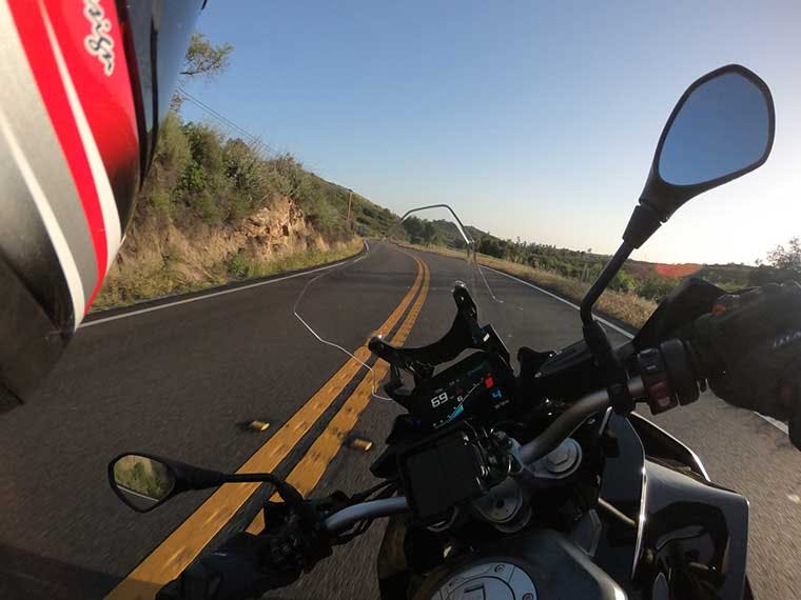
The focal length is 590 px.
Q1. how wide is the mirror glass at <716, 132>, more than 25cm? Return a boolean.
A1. False

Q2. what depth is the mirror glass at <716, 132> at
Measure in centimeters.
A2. 68.1cm.

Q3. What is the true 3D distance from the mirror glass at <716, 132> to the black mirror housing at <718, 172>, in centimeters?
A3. 6.6cm.

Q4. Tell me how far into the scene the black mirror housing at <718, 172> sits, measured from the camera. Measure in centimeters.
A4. 64.7cm.

